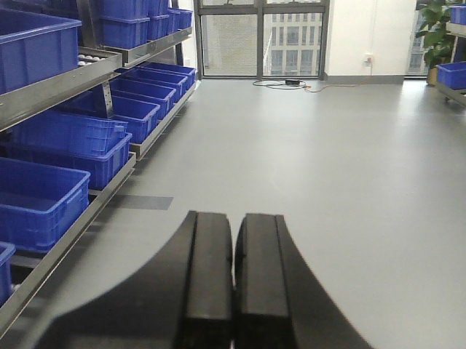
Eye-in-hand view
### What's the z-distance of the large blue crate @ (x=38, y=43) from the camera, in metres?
The camera is 1.179 metres from the large blue crate @ (x=38, y=43).

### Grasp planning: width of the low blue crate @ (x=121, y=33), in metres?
0.144 metres, roughly.

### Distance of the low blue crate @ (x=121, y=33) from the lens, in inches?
I'd estimate 76.8 inches.

